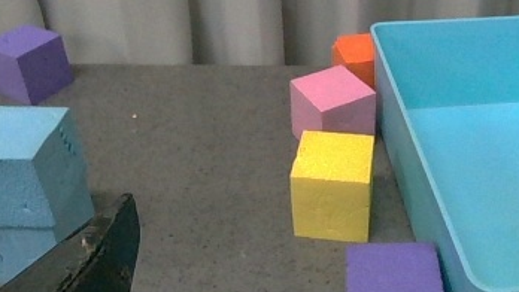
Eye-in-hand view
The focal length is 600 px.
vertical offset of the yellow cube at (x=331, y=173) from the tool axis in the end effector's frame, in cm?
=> 21.2 cm down.
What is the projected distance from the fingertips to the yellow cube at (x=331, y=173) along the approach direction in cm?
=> 26.9 cm.
